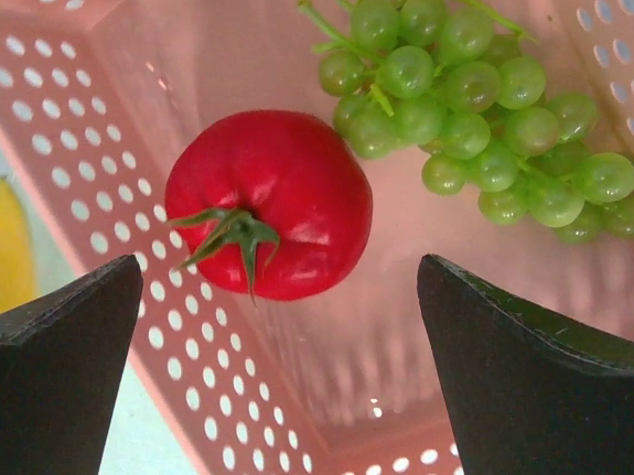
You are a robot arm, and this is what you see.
### Compute the distance along the gripper's forward axis from the finger tips to the pink basket seen at (63, 144). Tell me briefly.
About 2.5 in, forward only.

### how far is the pink basket seen at (63, 144) off the gripper centerline, left or right? Tell me briefly.
From here, 3.5 in left.

### my fingertips and the red round fruit seen at (267, 201): how far apart? Tell me briefly.
I'd put it at 1.1 in.

